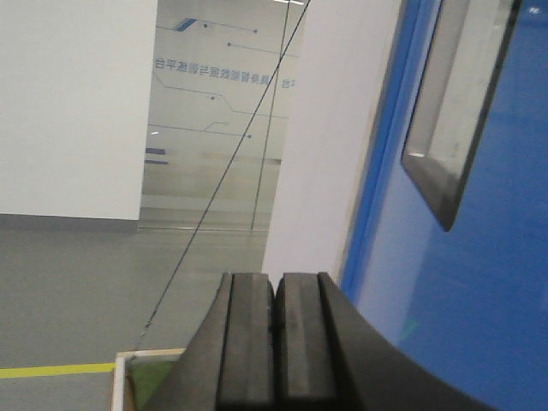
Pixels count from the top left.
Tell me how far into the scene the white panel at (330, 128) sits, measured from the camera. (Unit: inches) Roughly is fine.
49 inches

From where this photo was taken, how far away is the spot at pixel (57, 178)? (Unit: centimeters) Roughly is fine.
285 centimeters

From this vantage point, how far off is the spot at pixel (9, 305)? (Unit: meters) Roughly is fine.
2.07 meters

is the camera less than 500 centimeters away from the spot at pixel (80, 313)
yes

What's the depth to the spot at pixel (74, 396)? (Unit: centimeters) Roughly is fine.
160 centimeters

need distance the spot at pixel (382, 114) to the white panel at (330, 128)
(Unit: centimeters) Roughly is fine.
28 centimeters

